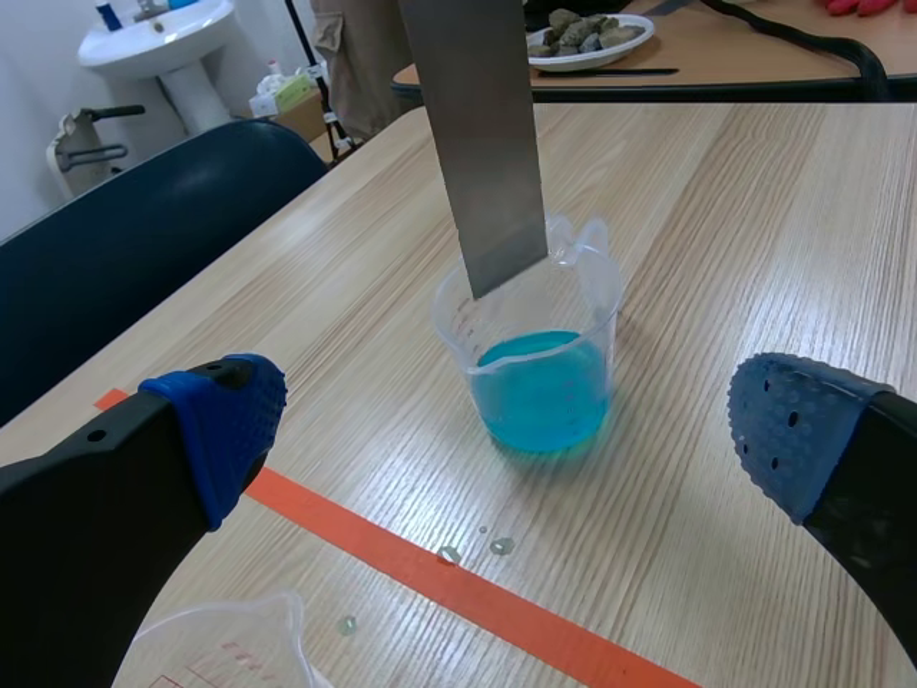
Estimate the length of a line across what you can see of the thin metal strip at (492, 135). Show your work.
Actual size ≈ 3.5 cm
Edges: (437, 149), (533, 125)
Size in pixels = √((533 - 437)² + (149 - 125)²) = 99 px
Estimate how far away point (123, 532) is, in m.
0.072
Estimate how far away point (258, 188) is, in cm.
64.5
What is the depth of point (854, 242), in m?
0.371
